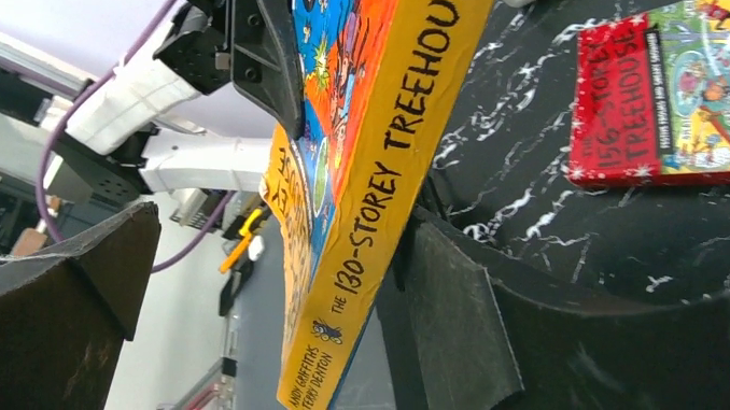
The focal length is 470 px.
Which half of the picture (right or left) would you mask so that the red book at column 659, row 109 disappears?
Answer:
right
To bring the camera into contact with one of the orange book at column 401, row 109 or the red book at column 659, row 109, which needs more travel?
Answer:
the red book
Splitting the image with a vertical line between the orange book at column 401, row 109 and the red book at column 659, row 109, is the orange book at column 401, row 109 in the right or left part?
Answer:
left
